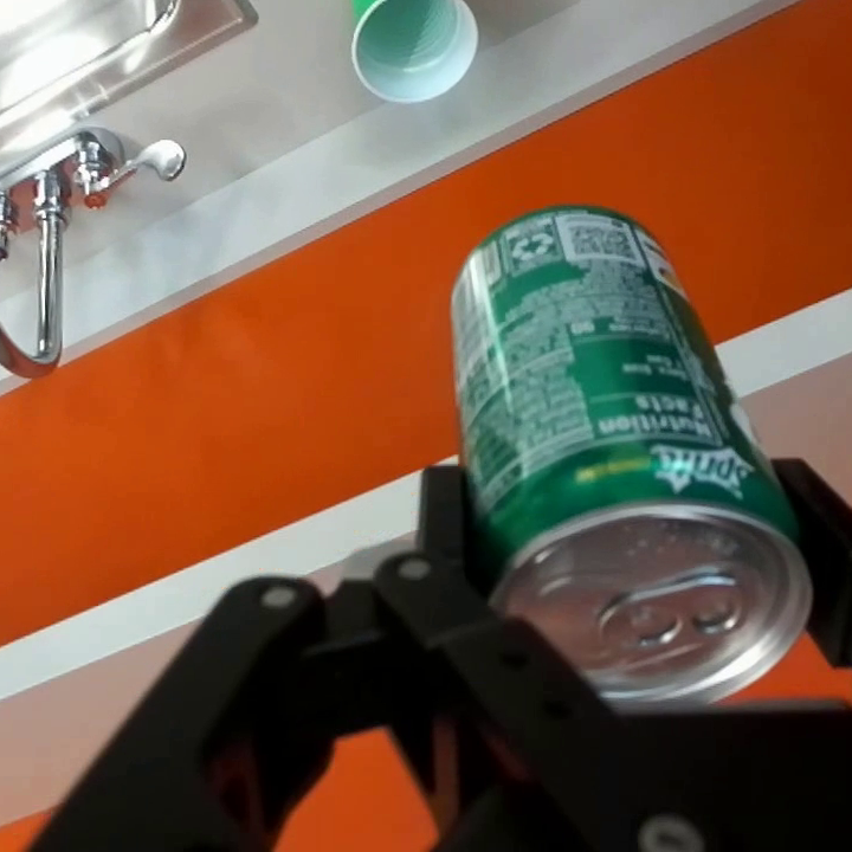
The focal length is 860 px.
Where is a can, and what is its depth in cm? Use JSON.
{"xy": [634, 522], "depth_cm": 13.4}
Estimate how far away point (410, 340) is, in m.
0.696
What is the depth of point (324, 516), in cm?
38.0
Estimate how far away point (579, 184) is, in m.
0.701
